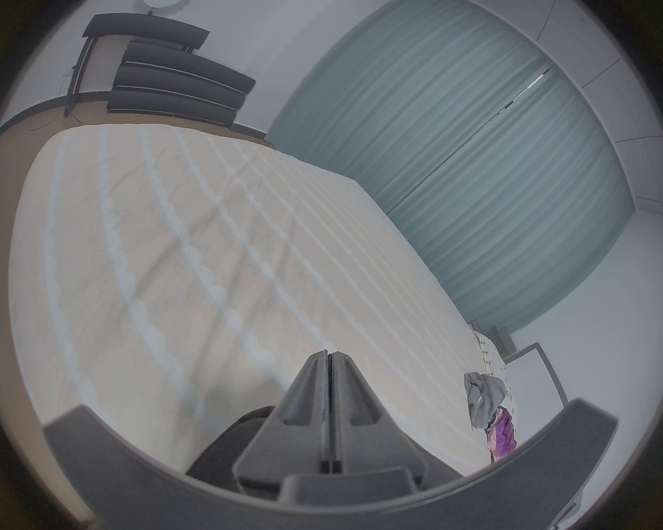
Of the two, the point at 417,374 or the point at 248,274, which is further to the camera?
the point at 417,374

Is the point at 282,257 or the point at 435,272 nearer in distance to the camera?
the point at 282,257

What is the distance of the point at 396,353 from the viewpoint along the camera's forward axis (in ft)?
1.044

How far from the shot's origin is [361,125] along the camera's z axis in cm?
132.3

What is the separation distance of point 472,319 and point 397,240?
124.3 cm

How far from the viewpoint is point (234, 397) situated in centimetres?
12.4

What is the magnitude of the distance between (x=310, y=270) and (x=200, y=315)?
180 mm

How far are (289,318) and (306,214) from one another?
0.264m

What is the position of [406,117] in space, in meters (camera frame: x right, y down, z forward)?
(0.620, -1.218, 1.141)

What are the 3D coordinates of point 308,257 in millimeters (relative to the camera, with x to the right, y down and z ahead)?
(-39, -15, 313)

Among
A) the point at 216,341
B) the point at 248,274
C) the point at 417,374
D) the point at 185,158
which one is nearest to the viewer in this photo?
the point at 216,341

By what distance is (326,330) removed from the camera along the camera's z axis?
0.796 feet

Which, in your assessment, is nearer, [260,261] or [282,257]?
[260,261]

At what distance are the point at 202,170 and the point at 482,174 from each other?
169.4cm

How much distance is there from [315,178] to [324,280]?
1.588 feet

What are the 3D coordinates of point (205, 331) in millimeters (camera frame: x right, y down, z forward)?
(-116, 61, 140)

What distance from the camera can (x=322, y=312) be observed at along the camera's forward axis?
257 millimetres

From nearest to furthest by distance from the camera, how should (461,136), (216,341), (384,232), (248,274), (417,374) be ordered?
1. (216,341)
2. (248,274)
3. (417,374)
4. (384,232)
5. (461,136)

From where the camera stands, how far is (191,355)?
11.9cm

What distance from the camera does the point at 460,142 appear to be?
1025 mm

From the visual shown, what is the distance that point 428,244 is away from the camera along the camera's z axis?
140.3 cm

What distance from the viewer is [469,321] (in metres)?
1.410

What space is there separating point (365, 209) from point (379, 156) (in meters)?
0.842
